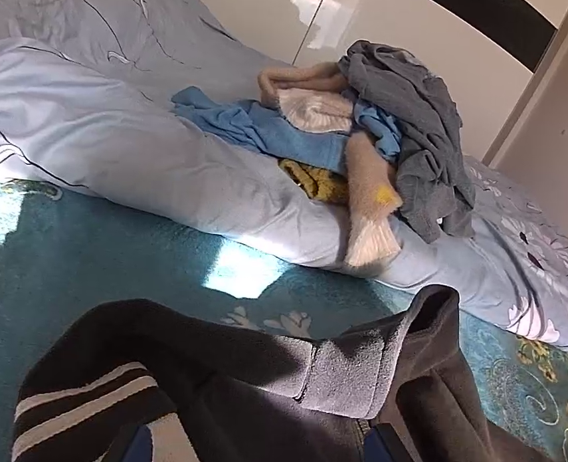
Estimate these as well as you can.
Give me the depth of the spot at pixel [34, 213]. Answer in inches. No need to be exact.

13 in.

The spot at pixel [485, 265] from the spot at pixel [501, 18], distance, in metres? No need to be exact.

1.59 m.

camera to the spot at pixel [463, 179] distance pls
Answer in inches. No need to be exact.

21 in.

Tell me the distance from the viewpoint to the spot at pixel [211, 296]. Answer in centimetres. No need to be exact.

34 cm.

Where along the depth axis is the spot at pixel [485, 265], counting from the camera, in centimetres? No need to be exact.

55 cm.

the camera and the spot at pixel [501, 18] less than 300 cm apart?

Yes.

